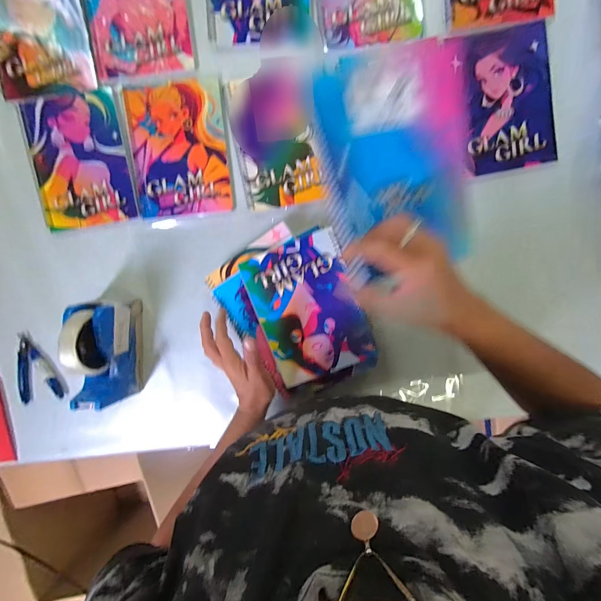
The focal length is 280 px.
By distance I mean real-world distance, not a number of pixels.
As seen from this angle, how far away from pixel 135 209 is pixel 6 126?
0.733 ft

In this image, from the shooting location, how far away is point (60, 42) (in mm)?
447

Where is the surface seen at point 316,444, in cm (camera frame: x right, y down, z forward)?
(1.5, 13.2, 25.5)

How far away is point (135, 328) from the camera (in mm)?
468

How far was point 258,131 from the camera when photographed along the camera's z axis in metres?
0.447

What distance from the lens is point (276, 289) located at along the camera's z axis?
1.360 ft

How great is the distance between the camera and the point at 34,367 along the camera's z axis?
489mm

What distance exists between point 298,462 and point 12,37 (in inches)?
27.98

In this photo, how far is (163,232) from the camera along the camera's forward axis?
46.4 cm

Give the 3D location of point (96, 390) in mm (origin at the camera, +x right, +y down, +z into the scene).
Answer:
(-302, 136, 429)

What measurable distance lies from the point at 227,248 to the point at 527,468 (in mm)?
438

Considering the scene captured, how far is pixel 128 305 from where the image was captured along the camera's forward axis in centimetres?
45.4

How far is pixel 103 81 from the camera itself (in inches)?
17.60

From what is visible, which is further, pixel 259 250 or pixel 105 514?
pixel 105 514

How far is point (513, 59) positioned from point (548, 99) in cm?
7.8

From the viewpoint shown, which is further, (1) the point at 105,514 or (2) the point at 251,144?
(1) the point at 105,514

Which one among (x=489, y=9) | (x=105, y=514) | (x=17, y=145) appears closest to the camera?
(x=489, y=9)

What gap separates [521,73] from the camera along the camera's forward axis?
1.355 ft

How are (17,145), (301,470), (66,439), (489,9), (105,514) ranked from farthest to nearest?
(105,514), (66,439), (17,145), (489,9), (301,470)

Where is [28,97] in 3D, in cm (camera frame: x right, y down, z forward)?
(-41.4, -30.8, 45.6)

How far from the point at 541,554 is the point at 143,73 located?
2.215 ft

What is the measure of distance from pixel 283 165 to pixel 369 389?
383mm

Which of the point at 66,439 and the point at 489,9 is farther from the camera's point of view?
the point at 66,439
